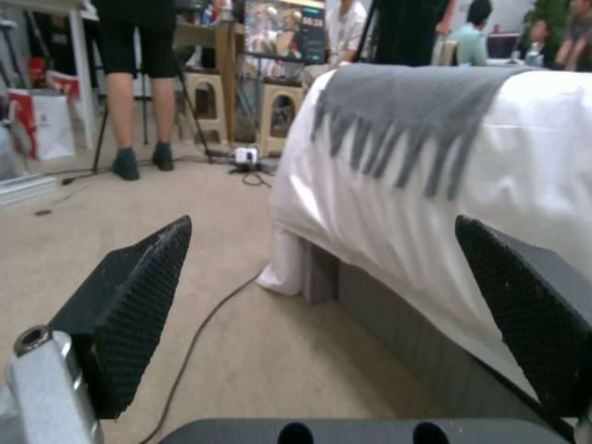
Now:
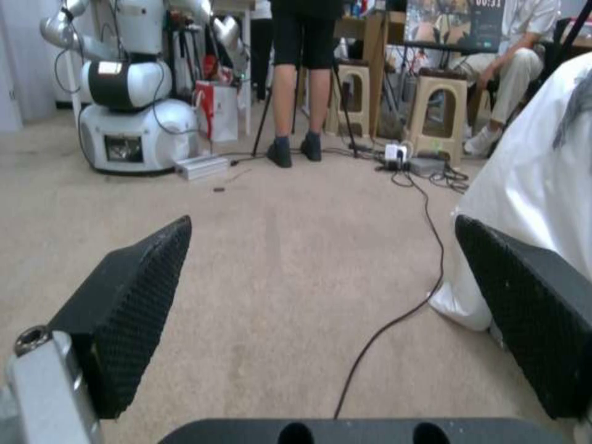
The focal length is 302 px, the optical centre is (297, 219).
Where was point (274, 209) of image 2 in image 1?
[112, 225]
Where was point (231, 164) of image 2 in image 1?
[63, 183]
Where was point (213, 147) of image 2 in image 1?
[40, 166]
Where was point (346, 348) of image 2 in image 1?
[172, 339]
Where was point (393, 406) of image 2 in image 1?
[208, 375]
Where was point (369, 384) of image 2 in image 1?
[189, 364]
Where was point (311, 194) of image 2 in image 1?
[157, 204]
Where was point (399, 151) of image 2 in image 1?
[248, 153]
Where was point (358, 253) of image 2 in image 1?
[198, 252]
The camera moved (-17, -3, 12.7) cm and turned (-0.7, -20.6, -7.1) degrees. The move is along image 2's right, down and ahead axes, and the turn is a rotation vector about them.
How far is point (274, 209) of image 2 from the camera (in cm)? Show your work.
Same point in image 1: (112, 225)
Lens distortion: small
Without the rotation = (112, 225) rotated by (0.7, 20.6, 7.1) degrees = (239, 207)
Disparity in x = 239 − 274 = -35 px
Pixels from centre = 239 − 297 = -58 px
Depth = (focal length × move right − pixels from centre × move ahead) / disparity = (302 × (-17) − (-58) × 12.7) / (-35) = (-5134 − (-736.6)) / (-35) = -4397.4 / (-35) = 125.6 cm
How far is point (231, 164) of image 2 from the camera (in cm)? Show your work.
Same point in image 1: (63, 183)
Lens distortion: small, but non-square pixels can throw off triangulation
Depth ≈ 159.1 cm
